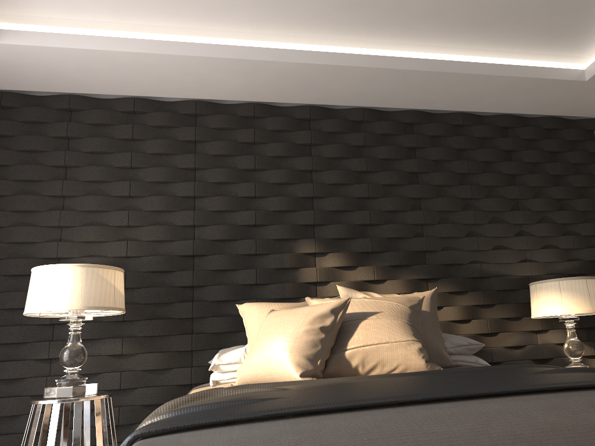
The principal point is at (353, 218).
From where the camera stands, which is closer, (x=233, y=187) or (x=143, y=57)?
(x=143, y=57)

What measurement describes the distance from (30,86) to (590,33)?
3.66 meters

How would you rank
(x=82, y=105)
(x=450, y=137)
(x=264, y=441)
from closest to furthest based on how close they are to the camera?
(x=264, y=441) → (x=82, y=105) → (x=450, y=137)

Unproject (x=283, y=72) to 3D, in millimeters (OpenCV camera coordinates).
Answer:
(-449, -938, 3291)

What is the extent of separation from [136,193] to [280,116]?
112cm

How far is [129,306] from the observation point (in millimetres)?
3141

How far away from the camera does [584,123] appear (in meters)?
4.25

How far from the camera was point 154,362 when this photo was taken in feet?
10.1

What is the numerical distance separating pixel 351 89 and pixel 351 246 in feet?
3.60

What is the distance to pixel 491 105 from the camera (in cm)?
395

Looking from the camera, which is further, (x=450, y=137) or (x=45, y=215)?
(x=450, y=137)

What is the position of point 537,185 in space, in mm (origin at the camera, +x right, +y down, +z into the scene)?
(1429, -252, 3982)

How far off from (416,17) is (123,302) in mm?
2343

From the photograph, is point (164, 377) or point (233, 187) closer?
point (164, 377)

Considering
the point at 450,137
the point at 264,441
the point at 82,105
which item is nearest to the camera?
the point at 264,441

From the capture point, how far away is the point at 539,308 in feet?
10.7

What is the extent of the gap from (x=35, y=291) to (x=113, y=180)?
1.04 metres

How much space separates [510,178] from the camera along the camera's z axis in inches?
157

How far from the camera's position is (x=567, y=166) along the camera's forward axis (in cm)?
410

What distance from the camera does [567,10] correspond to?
313 cm

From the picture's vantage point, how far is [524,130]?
4.09 meters

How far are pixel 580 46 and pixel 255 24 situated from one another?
220 centimetres

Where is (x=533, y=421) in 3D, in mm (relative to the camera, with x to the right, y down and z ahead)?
(475, 538, 1352)
